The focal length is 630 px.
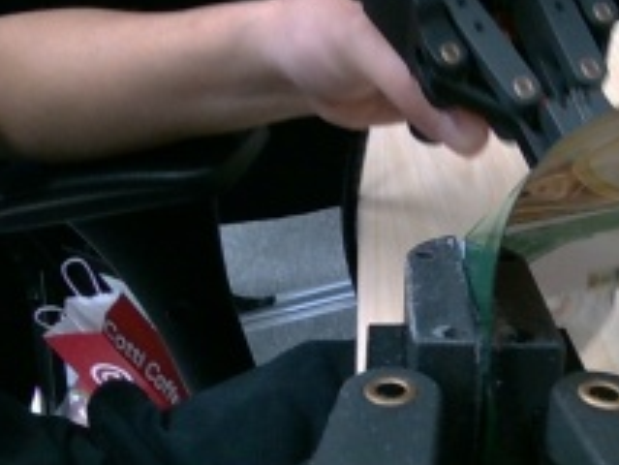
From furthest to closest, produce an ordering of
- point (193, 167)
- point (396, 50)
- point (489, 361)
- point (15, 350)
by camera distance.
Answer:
point (15, 350)
point (193, 167)
point (396, 50)
point (489, 361)

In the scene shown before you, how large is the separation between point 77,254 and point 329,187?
1.584 feet

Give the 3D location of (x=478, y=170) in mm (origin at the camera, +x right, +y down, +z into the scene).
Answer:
(100, -37, 365)

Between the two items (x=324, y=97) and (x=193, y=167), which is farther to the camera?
(x=193, y=167)

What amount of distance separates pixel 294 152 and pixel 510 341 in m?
1.19

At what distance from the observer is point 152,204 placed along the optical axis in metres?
0.40

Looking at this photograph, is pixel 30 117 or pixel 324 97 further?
pixel 30 117

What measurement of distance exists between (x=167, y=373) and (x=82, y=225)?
2.895ft

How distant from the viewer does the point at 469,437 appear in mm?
76

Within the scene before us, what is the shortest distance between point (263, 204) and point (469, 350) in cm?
131.8

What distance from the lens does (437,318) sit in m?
0.08

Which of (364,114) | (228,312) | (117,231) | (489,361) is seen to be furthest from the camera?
(228,312)

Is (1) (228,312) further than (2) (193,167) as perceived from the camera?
Yes

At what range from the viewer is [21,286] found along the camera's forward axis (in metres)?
1.32

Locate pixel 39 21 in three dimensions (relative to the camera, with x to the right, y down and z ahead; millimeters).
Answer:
(-152, -120, 384)

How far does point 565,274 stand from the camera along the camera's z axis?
0.507ft

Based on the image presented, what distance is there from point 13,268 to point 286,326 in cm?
54.3

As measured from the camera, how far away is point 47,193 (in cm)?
42.8

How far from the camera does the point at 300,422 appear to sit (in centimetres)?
33.6

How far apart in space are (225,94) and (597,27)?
20.8cm

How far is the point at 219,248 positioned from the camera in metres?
0.46

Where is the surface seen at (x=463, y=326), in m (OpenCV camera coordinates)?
(0.020, 0.012, 0.080)

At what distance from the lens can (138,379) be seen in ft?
3.95
